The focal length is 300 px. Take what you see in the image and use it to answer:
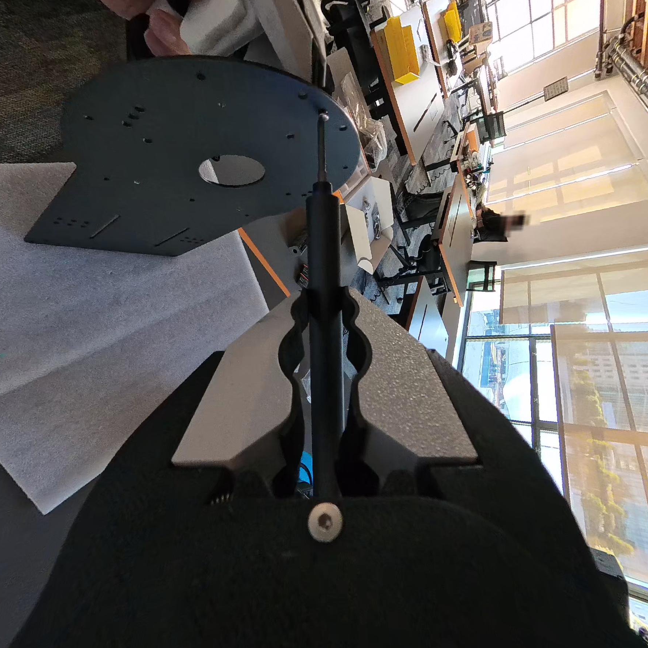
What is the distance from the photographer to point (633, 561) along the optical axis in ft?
7.494

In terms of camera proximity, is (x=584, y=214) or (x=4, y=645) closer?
(x=4, y=645)

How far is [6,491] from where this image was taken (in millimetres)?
246

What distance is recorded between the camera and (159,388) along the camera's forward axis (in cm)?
33.7

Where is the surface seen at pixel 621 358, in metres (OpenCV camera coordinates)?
(3.222, 0.371, 3.151)

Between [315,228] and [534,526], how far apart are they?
0.402ft

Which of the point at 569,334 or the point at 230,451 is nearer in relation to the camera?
the point at 230,451

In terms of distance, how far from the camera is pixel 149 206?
0.710 feet

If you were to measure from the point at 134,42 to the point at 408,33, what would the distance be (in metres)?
2.310

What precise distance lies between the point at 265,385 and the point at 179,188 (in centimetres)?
17.5

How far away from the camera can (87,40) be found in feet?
3.870

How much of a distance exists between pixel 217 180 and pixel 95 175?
260mm

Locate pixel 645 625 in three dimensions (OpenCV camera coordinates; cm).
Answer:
(224.9, 210.9, 207.1)

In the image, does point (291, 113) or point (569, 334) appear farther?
point (569, 334)

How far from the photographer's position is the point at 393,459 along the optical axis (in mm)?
67

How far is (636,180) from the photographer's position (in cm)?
436.2

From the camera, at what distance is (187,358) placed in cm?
36.3
